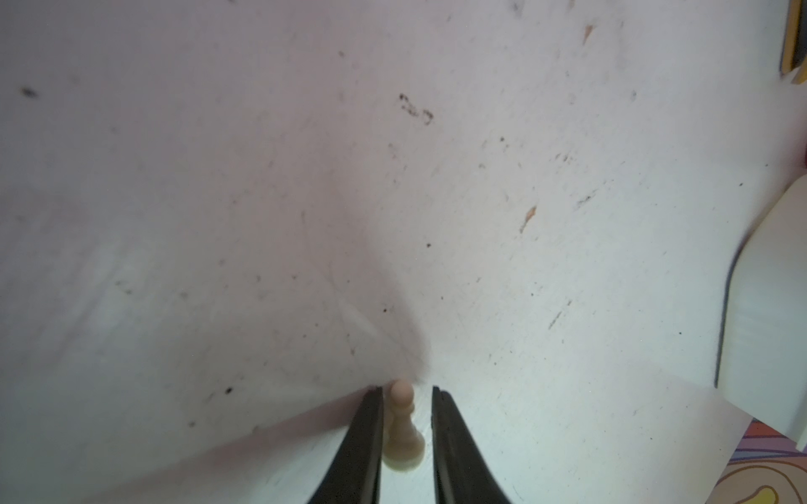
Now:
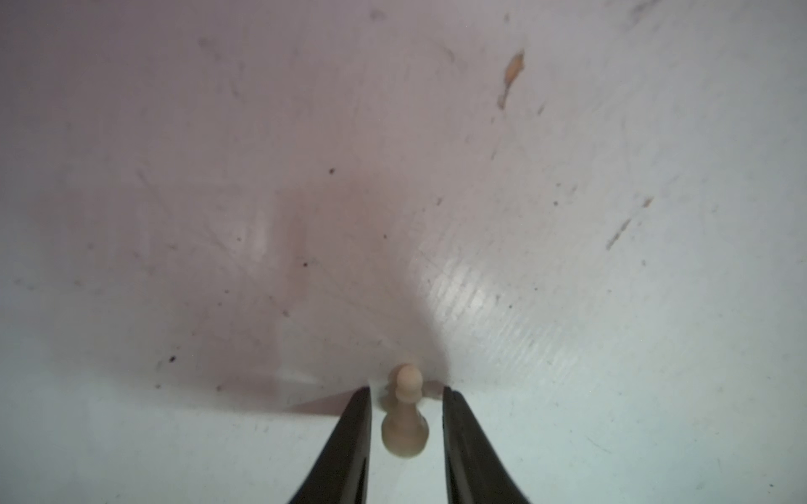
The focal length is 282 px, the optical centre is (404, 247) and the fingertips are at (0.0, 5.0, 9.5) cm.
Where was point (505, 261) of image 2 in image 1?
[500, 329]
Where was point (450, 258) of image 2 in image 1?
[472, 321]
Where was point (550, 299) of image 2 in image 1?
[516, 361]
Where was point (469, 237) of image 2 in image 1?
[486, 308]
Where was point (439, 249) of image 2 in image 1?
[468, 313]
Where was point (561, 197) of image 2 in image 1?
[535, 291]
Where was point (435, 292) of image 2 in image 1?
[456, 346]
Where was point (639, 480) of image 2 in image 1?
out of view
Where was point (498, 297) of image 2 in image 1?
[490, 356]
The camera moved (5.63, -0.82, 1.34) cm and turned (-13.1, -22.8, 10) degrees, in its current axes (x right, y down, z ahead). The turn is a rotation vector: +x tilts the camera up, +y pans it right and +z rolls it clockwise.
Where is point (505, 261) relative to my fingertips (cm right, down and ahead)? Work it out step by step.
Same point in image 1: (500, 329)
Lens distortion: small
Without the rotation = (500, 329) rotated by (13.1, 22.8, -10) degrees = (658, 241)
Parallax in x = 658 - 505 = 153 px
Pixels from centre = 658 - 404 = 254 px
Depth = (focal length * move right - pixels from centre * move ahead) / parallax = (282 * 5.63 - 254 * 1.34) / 153 = (1587.66 - 340.36) / 153 = 1247.3 / 153 = 8.2 cm
Right of the camera = (x - centre x) * depth / focal length = (505 - 404) * 8.2 / 282 = 2.9 cm
Down from the camera = (y - centre y) * depth / focal length = (261 - 247) * 8.2 / 282 = 0.4 cm
Offset = (right, down, depth) - fingertips = (2.9, 0.4, 8.2) - (0.0, 5.0, 9.5) = (2.9, -4.6, -1.3) cm
Between the fingers? no
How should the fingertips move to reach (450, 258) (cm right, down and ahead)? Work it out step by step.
Same point in image 1: (472, 321)
Lens distortion: small
Without the rotation = (472, 321) rotated by (13.1, 22.8, -10) degrees = (616, 237)
Parallax in x = 616 - 450 = 166 px
Pixels from centre = 616 - 404 = 212 px
Depth = (focal length * move right - pixels from centre * move ahead) / parallax = (282 * 5.63 - 212 * 1.34) / 166 = (1587.66 - 284.08) / 166 = 1303.58 / 166 = 7.9 cm
Right of the camera = (x - centre x) * depth / focal length = (450 - 404) * 7.9 / 282 = 1.3 cm
Down from the camera = (y - centre y) * depth / focal length = (258 - 247) * 7.9 / 282 = 0.3 cm
Offset = (right, down, depth) - fingertips = (1.3, 0.3, 7.9) - (0.0, 5.0, 9.5) = (1.3, -4.7, -1.6) cm
Between the fingers? no
